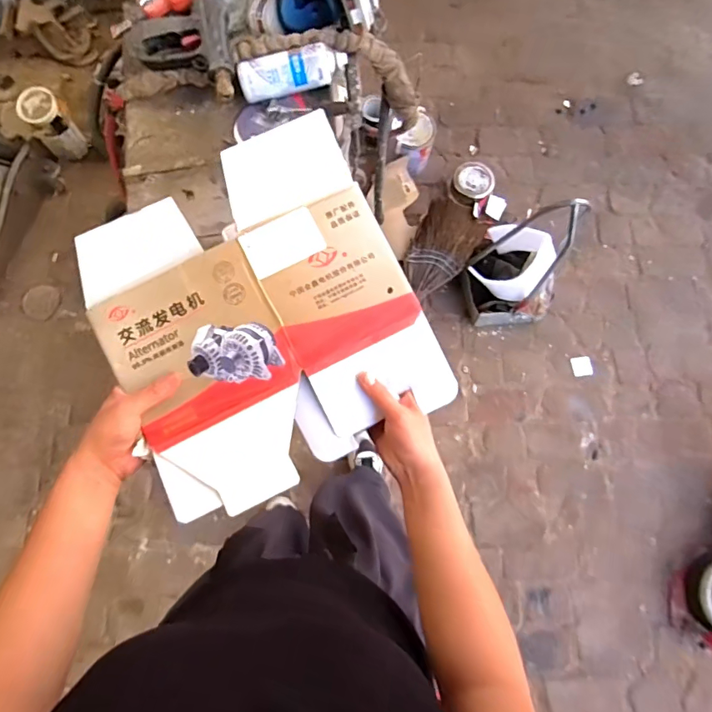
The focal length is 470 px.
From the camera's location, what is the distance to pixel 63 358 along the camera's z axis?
4.715ft

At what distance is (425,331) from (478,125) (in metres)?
1.477

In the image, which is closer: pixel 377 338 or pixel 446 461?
pixel 377 338

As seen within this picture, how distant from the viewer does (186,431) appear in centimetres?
48.5

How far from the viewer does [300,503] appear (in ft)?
4.606

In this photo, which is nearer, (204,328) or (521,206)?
(204,328)

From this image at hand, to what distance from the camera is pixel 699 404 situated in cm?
149.9

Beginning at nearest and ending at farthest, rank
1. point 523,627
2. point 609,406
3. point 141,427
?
point 141,427 → point 523,627 → point 609,406

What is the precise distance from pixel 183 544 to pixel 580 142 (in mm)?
1893

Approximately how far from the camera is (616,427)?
59.15 inches

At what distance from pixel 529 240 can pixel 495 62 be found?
823 mm

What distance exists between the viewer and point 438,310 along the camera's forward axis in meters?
1.558

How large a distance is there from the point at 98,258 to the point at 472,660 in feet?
1.731

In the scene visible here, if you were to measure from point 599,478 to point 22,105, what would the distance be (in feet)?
6.898

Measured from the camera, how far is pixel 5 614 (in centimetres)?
39.3

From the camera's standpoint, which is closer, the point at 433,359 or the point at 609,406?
the point at 433,359

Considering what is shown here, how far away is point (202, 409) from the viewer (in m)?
0.484

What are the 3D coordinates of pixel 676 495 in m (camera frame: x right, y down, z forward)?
(1.007, 0.439, 1.487)

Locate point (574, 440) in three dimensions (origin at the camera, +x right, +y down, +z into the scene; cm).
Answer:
(67.5, 26.2, 146.7)

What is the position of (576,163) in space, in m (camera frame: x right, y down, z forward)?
(0.792, -0.690, 1.699)

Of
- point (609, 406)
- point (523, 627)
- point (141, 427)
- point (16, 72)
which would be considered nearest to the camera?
point (141, 427)

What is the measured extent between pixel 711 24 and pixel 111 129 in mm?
2305

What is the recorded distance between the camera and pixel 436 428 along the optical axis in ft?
4.926
